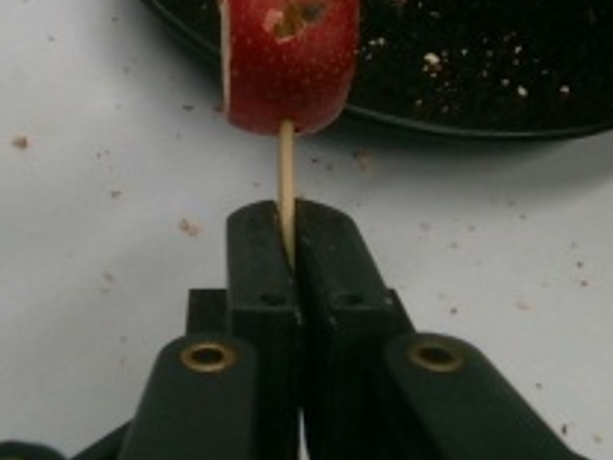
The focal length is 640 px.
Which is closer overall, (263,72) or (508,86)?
(263,72)

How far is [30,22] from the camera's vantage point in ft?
0.659

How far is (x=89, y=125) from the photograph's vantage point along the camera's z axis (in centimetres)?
17.8

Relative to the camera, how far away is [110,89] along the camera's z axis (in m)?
0.189

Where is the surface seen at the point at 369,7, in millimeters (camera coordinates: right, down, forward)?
(21, -78, 226)

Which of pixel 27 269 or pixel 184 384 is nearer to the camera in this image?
pixel 184 384

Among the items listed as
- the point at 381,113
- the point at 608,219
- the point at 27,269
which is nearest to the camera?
the point at 27,269

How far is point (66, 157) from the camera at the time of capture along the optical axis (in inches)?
6.68

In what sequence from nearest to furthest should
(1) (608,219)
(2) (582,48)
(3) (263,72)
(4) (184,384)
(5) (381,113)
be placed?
(4) (184,384), (3) (263,72), (5) (381,113), (1) (608,219), (2) (582,48)

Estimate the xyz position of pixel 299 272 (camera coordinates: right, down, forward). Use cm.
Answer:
(-0.1, 0.6, 9.3)

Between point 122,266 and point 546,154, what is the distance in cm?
13.5

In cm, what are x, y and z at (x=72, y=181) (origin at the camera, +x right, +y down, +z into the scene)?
(-6.3, -1.3, 16.5)

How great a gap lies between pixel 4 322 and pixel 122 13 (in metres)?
0.122

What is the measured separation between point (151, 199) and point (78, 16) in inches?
3.32

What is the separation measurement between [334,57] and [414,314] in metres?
0.086

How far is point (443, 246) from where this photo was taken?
0.178 m

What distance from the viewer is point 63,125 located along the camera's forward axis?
6.95 inches

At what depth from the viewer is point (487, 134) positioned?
0.173 metres

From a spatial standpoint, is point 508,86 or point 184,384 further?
point 508,86

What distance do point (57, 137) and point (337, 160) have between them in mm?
81

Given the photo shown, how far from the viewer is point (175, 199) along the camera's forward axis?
0.169 metres

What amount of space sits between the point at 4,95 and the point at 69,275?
68 mm

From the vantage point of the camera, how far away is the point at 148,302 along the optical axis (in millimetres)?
148
